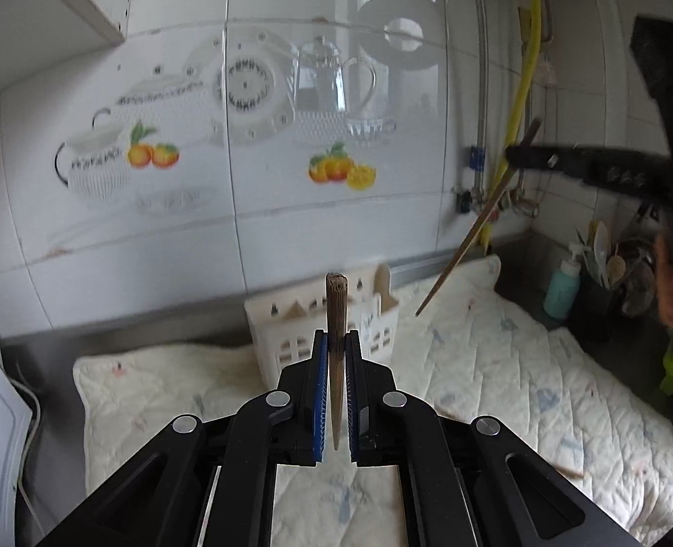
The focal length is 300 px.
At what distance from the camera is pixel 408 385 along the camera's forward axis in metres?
0.400

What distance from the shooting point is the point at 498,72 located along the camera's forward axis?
411mm

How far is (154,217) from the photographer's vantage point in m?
0.318

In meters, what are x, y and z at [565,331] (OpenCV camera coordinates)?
(0.418, 0.111, 0.433)

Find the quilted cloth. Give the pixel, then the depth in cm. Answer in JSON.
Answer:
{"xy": [508, 368], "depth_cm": 40.7}

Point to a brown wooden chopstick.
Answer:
(336, 296)

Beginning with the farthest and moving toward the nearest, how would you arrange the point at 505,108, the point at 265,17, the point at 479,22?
the point at 505,108 → the point at 479,22 → the point at 265,17

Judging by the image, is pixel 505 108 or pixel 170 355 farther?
pixel 505 108

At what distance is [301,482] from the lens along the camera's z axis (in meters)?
0.272

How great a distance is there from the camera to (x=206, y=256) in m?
0.369

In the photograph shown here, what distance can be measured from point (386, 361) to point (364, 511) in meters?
0.227

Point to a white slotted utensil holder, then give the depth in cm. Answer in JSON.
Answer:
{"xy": [281, 338], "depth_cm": 31.2}

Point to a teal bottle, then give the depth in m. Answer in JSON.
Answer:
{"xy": [562, 289], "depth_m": 0.492}

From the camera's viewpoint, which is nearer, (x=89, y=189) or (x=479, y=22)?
(x=89, y=189)

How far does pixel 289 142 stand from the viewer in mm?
348

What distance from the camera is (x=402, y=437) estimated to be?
6.9cm

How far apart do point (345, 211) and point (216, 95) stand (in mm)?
236

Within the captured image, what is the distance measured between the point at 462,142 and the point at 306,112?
0.274m

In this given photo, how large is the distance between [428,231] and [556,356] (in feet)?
1.052

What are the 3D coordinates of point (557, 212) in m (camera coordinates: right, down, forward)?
(0.507, -0.136, 0.551)

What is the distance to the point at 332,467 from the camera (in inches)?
11.45
